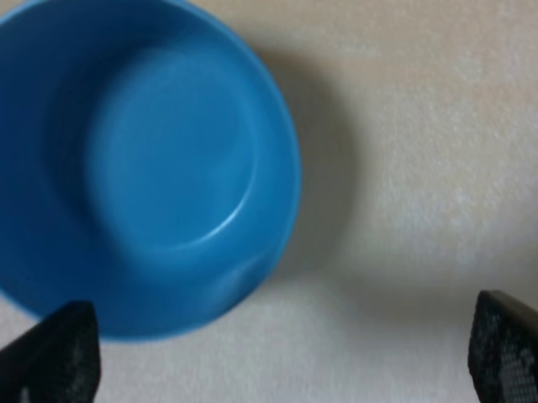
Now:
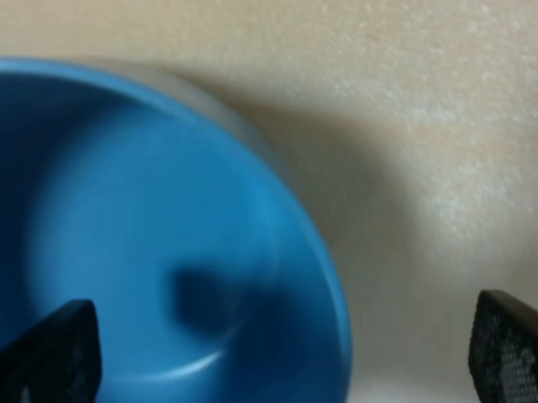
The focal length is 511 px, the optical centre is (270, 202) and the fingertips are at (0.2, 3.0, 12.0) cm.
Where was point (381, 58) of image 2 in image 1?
[323, 12]
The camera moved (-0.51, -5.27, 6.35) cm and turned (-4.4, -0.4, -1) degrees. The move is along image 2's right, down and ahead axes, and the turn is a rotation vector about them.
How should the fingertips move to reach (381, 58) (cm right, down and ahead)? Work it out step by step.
Match in image 1: (323, 12)
Lens distortion: small
Without the rotation = (323, 12) rotated by (4.4, 0.4, 1) degrees = (332, -33)
Parallax in y = -33 - 58 = -91 px
Pixels from centre = -33 - 202 = -235 px
Depth = (focal length × move down - pixels from centre × move ahead) / parallax = (511 × (-5.27) - (-235) × 6.35) / (-91) = (-2692.97 - (-1492.25)) / (-91) = -1200.72 / (-91) = 13.2 cm
Right of the camera = (x - centre x) × depth / focal length = (381 - 270) × 13.2 / 511 = 2.9 cm
Down from the camera = (y - centre y) × depth / focal length = (58 - 202) × 13.2 / 511 = -3.7 cm
From the fingertips = (right, down, depth) - fingertips = (2.9, -3.7, 13.2) - (0.2, 3.0, 12.0) = (2.7, -6.7, 1.2) cm
Between the fingers? no
